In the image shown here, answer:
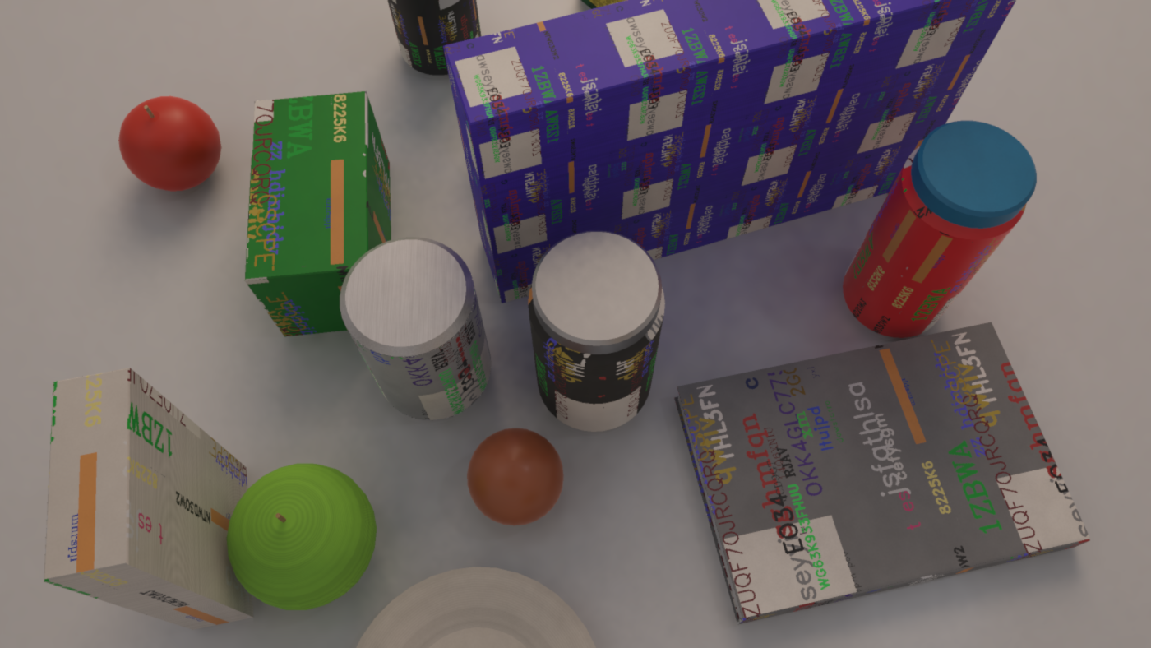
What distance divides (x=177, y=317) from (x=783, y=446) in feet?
1.335

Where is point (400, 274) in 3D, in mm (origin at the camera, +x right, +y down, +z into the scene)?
(-96, -27, 502)

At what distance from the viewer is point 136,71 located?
705 mm

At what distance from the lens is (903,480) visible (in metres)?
0.541

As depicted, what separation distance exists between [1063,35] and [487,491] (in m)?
0.575

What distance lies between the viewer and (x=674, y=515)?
554mm

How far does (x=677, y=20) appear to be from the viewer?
0.468 meters

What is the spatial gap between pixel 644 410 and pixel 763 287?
0.401ft

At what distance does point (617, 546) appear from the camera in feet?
1.791

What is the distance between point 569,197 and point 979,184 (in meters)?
0.221

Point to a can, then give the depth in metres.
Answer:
[418,326], 0.488 metres

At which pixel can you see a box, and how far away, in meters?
[313,205], 0.556 meters

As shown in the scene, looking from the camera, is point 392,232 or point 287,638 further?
point 392,232

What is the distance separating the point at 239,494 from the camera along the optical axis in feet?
1.789

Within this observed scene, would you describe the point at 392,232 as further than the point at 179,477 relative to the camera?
Yes

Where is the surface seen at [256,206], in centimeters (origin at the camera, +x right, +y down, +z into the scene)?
(-19.5, -7.2, 55.6)

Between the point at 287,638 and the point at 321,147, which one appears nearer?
the point at 287,638

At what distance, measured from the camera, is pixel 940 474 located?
54.3 centimetres

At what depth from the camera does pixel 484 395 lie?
0.588 m
